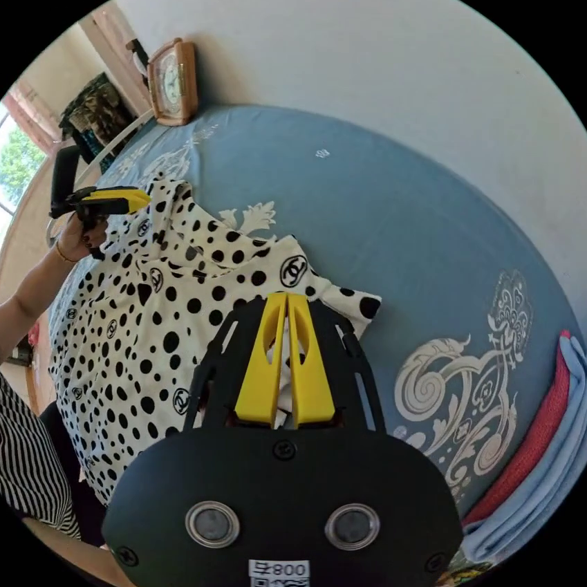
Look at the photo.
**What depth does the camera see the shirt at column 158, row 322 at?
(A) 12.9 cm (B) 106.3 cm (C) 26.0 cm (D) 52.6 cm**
(C)

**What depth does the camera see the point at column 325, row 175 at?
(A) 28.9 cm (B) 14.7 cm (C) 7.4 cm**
(A)

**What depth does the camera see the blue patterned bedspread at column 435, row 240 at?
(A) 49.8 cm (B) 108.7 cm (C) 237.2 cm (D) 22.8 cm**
(D)

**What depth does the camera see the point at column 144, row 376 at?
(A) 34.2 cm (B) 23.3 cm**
(B)

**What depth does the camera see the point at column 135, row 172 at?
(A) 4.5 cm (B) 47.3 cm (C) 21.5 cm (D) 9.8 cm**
(B)

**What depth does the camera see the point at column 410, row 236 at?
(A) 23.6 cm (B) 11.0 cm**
(A)

